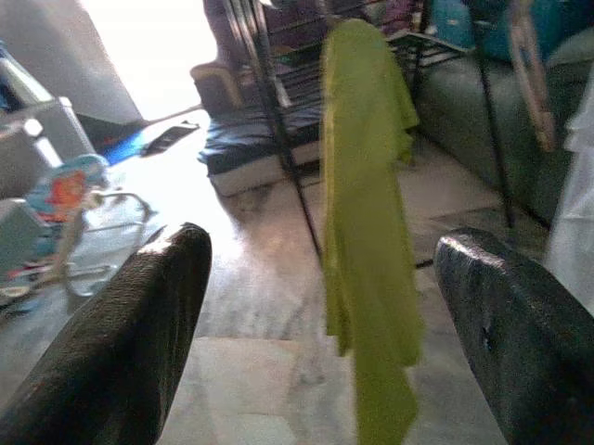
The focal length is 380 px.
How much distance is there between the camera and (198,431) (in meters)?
0.88

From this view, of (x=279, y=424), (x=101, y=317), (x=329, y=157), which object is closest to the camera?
(x=101, y=317)

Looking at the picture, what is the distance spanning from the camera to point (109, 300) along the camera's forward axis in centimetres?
6.3

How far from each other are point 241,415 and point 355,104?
30.82 inches

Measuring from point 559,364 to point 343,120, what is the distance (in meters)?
0.37

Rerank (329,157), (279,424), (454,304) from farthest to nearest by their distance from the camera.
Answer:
(279,424)
(329,157)
(454,304)

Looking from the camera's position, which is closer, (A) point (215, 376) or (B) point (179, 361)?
(B) point (179, 361)

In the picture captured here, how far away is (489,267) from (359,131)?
1.183 ft

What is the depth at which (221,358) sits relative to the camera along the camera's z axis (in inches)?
40.43

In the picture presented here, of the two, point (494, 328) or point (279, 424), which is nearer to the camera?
point (494, 328)

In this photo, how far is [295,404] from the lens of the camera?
88.1 centimetres

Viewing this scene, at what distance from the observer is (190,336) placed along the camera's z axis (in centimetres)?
8.8

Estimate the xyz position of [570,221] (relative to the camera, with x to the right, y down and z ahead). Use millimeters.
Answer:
(437, 3, 609)

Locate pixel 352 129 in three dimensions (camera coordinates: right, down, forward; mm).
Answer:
(57, -98, 411)

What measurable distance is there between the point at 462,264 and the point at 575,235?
25.64 inches

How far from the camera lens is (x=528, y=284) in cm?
6.7

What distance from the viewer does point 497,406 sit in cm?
7.4

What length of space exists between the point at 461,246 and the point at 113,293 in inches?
2.93

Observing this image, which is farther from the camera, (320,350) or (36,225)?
(320,350)

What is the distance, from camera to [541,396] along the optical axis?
0.06 m

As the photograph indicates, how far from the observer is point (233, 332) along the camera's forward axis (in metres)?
1.09

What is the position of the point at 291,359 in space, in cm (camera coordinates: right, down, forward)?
(-2.0, 36.1, 97.6)

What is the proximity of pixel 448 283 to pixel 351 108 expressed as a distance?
13.51 inches
